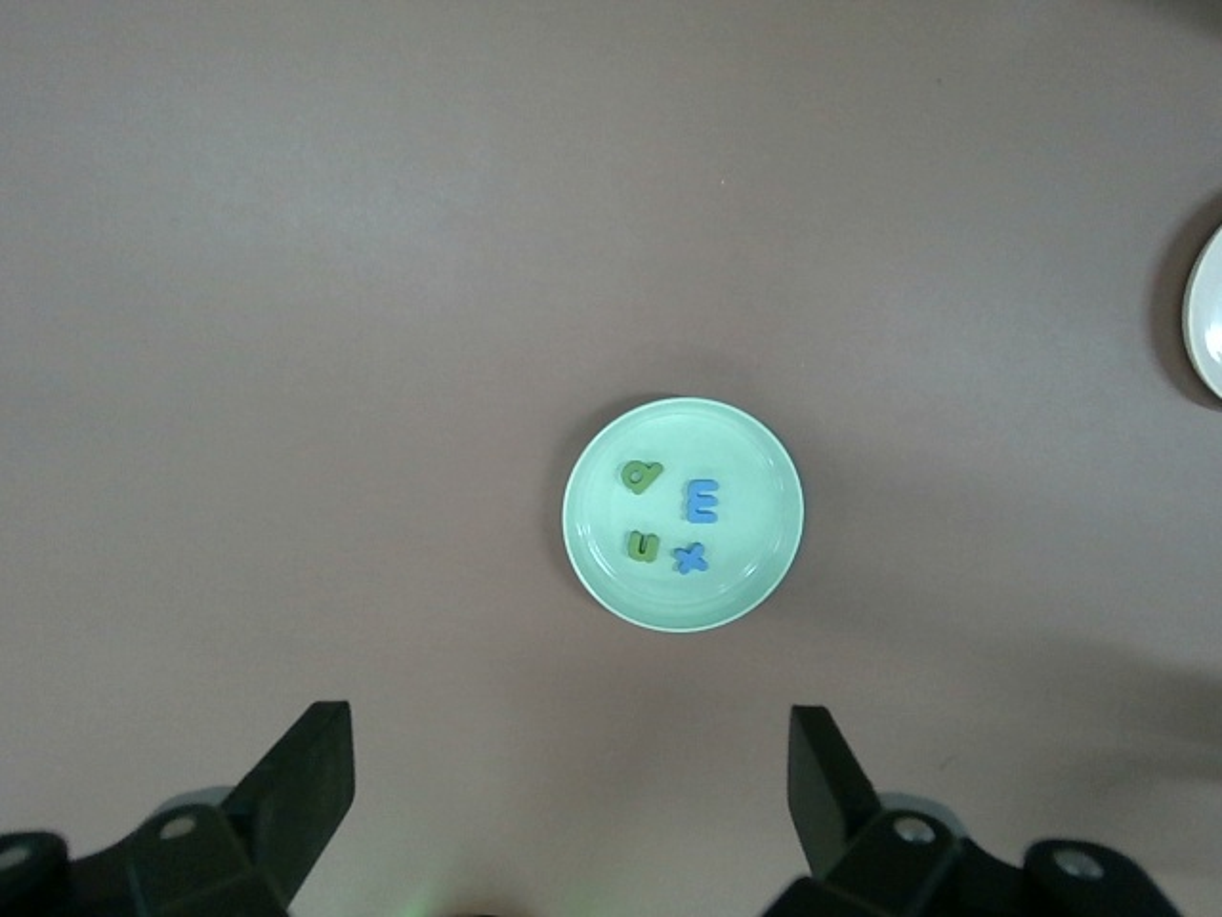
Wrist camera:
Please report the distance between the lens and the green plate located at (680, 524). 63.7 centimeters.
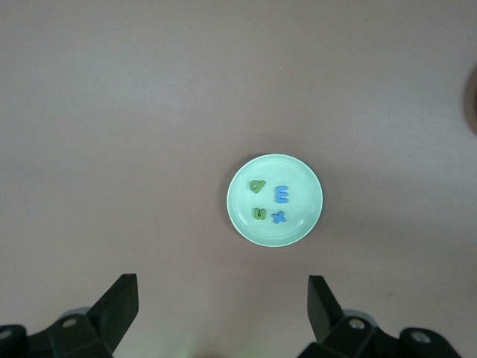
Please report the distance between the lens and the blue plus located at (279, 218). 62.8 centimeters.
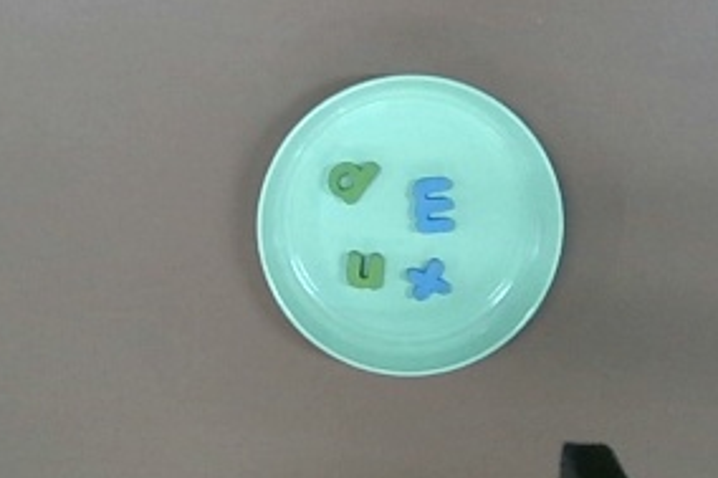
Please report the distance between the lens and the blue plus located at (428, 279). 66.2 centimeters.
